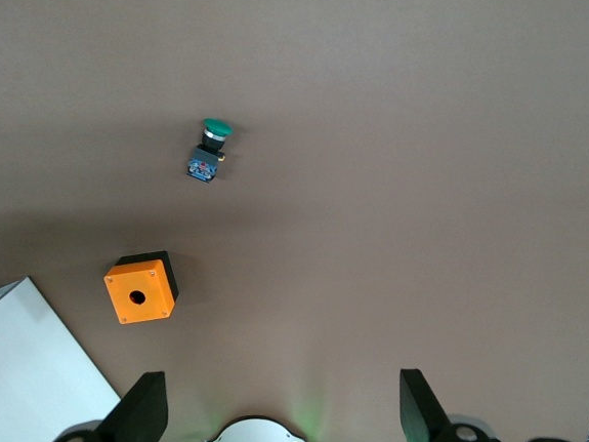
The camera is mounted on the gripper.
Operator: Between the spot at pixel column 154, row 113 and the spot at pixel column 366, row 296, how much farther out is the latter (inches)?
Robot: 4.3 inches.
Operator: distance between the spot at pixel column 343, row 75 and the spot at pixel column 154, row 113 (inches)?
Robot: 10.1 inches.
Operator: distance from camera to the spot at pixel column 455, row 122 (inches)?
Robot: 21.8 inches.
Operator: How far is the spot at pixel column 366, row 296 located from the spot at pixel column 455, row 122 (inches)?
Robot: 11.8 inches.
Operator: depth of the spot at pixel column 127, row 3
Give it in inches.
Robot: 19.3 inches.
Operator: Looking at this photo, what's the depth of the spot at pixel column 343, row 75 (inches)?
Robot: 20.8 inches.
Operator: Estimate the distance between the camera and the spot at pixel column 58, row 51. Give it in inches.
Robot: 19.9 inches.
